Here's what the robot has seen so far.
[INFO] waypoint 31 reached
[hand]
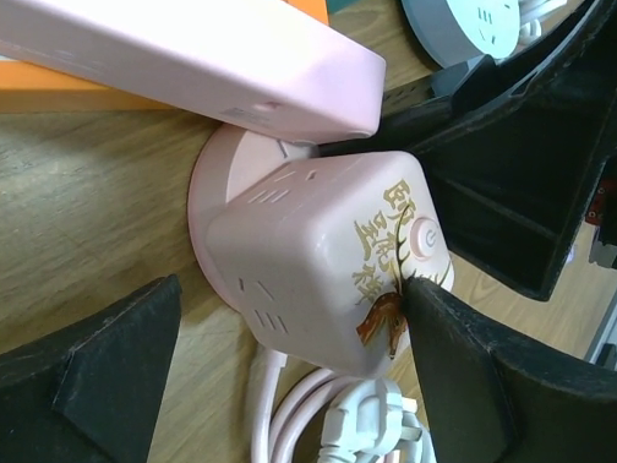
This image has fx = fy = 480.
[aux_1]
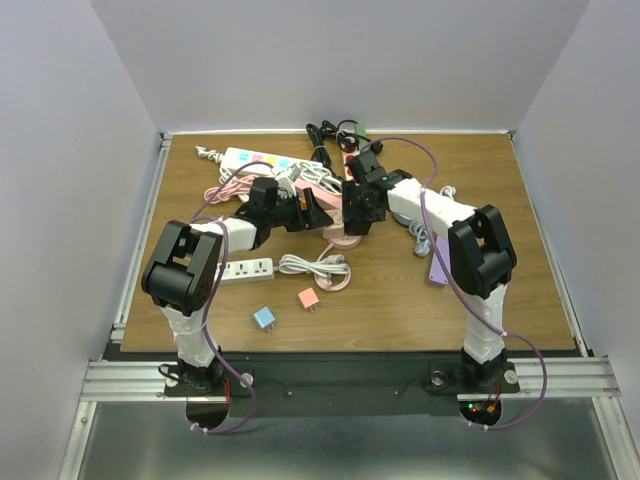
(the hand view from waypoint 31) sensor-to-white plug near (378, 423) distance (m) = 0.184
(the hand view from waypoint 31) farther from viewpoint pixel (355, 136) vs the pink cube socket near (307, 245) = pixel (355, 136)
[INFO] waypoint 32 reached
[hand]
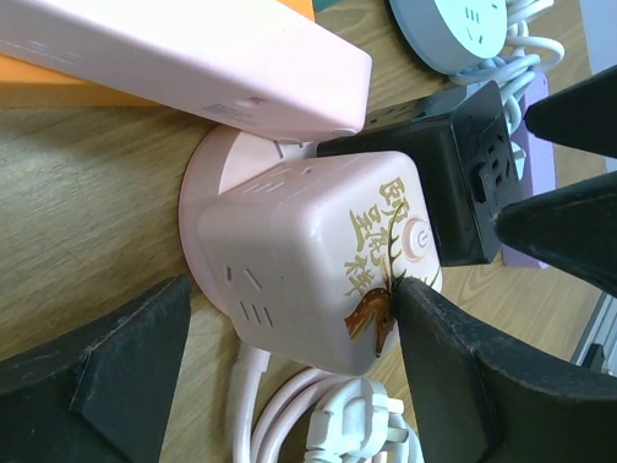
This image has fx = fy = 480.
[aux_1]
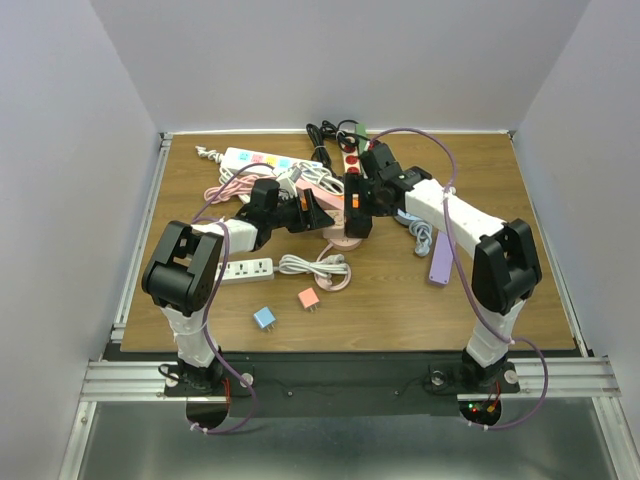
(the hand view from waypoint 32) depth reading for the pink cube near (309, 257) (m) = 0.128
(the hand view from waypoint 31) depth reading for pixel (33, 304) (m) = 0.157
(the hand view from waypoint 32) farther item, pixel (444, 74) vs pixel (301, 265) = pixel (444, 74)
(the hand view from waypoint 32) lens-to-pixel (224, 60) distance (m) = 0.124
